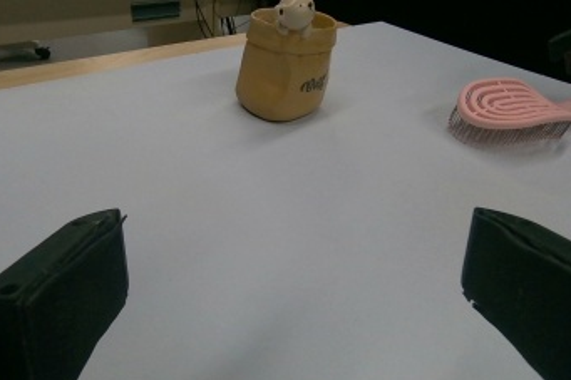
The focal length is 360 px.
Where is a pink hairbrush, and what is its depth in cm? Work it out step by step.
Position in the image: (503, 114)
Edges: (529, 86), (529, 141)
Span in the image = 141 − 86 = 55 px
Real span ≈ 5.3 cm
Depth = focal length × real span / span in the image = 360 × 5.3 / 55 = 34.7 cm
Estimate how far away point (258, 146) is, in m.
0.288
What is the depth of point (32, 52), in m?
1.791
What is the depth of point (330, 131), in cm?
31.9
